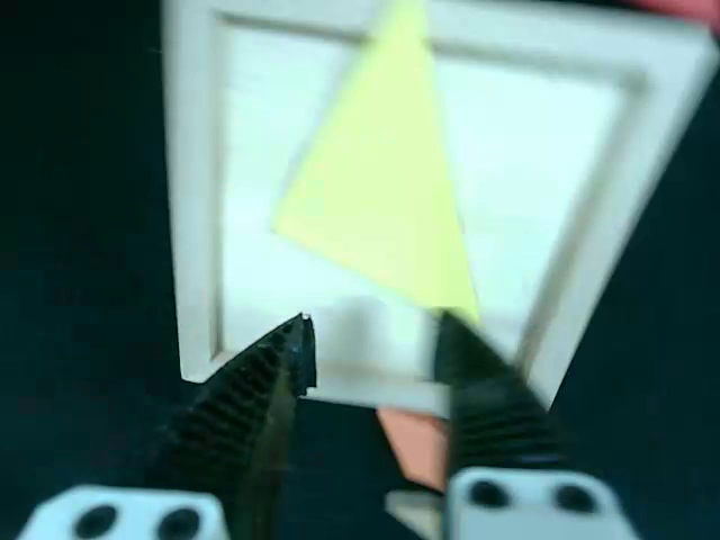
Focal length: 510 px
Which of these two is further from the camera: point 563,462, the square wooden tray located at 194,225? square wooden tray located at 194,225
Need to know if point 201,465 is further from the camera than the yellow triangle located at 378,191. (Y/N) N.
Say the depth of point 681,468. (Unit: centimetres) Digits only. 20.3
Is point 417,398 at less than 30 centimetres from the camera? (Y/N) Y.
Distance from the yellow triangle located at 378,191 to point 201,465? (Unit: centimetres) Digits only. 9.0
